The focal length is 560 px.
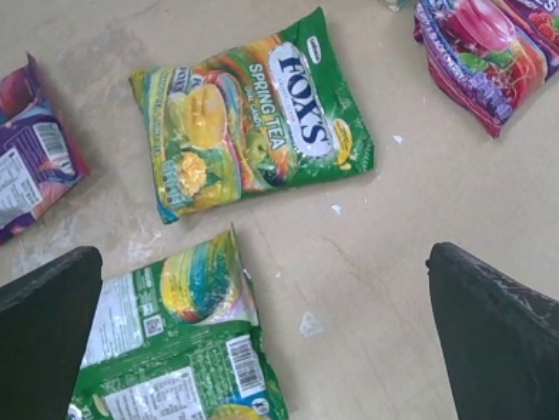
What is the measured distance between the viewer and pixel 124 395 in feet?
1.21

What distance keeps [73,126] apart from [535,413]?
43.5cm

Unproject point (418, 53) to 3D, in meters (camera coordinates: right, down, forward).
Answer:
(0.111, -0.125, 0.431)

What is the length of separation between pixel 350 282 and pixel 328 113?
0.410 feet

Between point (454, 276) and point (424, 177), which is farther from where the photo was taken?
point (424, 177)

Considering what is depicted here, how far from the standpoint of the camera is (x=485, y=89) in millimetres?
387

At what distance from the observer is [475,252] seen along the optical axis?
392 mm

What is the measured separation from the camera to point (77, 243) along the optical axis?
43.2cm

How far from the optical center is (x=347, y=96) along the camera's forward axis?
408 millimetres

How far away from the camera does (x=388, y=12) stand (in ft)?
1.45

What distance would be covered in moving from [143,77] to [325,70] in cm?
14.3

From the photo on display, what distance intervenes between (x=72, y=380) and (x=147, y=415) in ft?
0.82

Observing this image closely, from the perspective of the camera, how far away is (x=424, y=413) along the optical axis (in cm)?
37.3

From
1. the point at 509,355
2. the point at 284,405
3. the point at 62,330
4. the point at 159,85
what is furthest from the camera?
the point at 159,85

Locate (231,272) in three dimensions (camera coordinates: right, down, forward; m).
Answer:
(-0.033, 0.042, 0.389)

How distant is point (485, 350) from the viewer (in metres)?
0.11

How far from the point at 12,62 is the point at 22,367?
17.46 inches

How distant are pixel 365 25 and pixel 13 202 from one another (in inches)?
12.05

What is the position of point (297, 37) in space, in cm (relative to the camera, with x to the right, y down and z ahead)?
(1.4, -13.7, 43.2)

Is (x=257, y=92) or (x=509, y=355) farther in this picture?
(x=257, y=92)

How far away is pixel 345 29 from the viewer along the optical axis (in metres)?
0.45

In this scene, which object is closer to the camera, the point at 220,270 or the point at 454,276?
the point at 454,276

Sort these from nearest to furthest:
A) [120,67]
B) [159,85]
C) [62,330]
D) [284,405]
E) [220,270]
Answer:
[62,330]
[284,405]
[220,270]
[159,85]
[120,67]
